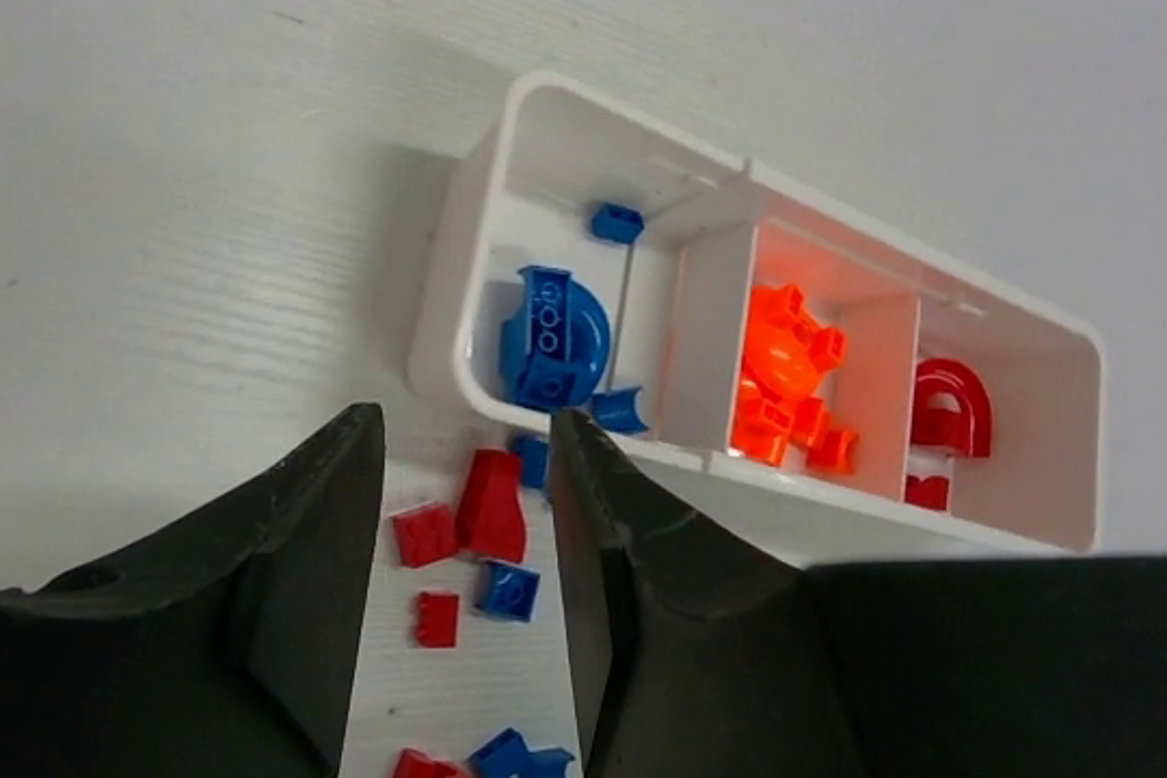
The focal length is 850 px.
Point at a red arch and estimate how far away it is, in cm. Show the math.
Position in the image: (960, 428)
Edges: (950, 451), (956, 362)
Span in the image = sqrt((956 - 950)**2 + (451 - 362)**2) = 89 px
True span ~ 3.8 cm
Distance from the camera = focal length * true span / span in the image = 850 * 3.8 / 89 = 36.3 cm
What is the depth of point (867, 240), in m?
0.29
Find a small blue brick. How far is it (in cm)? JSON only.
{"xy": [508, 599], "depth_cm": 26.6}
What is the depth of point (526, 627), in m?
0.28
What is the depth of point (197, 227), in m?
0.24
